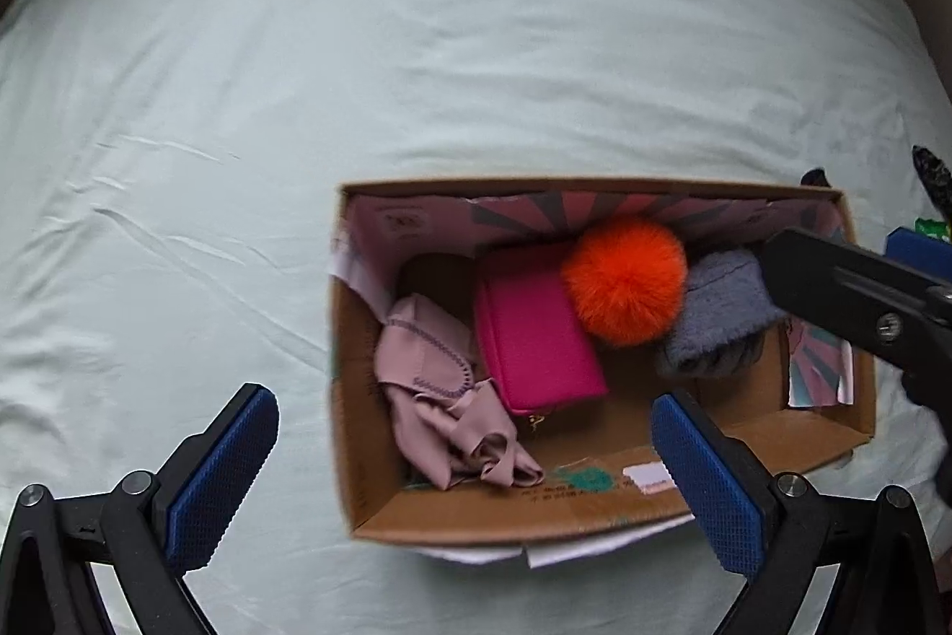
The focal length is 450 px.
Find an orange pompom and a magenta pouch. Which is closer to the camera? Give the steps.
Orange pompom: pixel (624, 281), depth ≈ 22.2 cm
Magenta pouch: pixel (534, 334), depth ≈ 24.6 cm
Compare the depths: 22.2 < 24.6
Closer to the camera: orange pompom
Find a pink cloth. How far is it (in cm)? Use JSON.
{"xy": [438, 384], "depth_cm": 24.3}
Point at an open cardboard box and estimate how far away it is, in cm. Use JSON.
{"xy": [509, 515], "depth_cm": 19.2}
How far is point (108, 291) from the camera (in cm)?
29.3
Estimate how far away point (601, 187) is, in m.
0.218
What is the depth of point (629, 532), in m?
0.172
